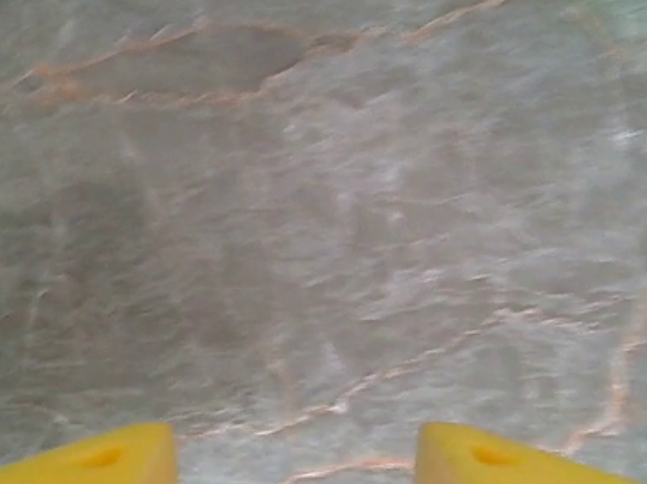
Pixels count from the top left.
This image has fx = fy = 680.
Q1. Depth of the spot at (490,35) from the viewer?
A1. 175 millimetres

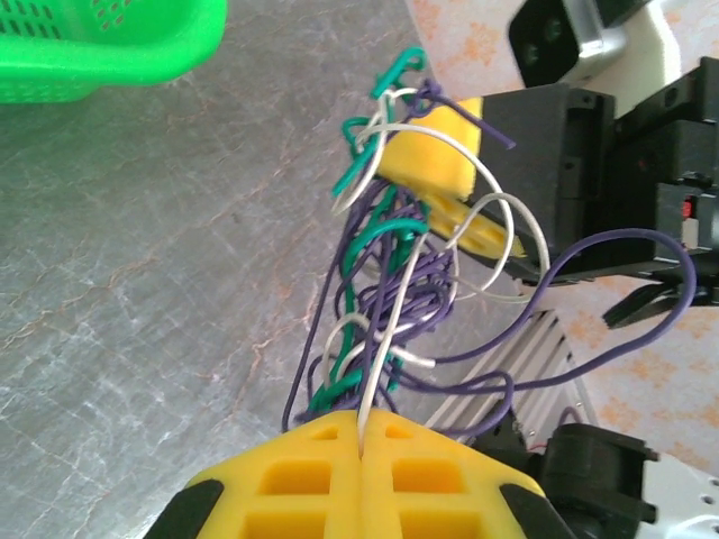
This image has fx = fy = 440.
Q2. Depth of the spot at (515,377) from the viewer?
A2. 532 millimetres

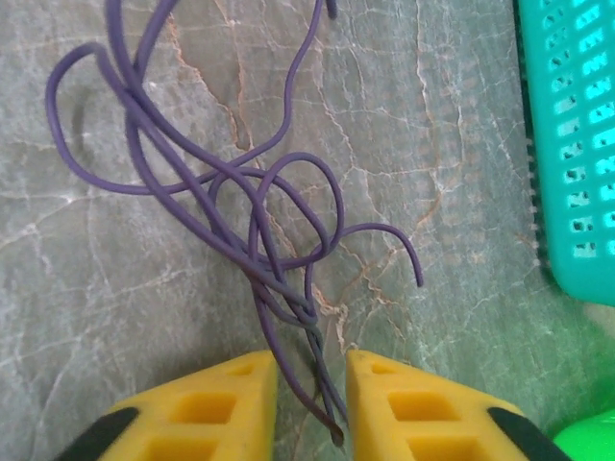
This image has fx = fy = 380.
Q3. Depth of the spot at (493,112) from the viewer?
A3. 171 millimetres

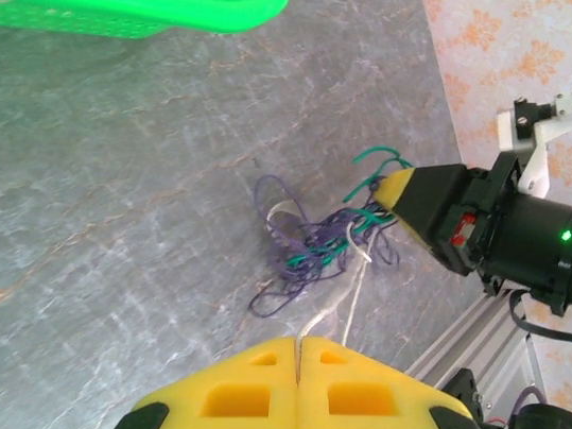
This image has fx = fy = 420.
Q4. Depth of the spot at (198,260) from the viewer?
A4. 272 millimetres

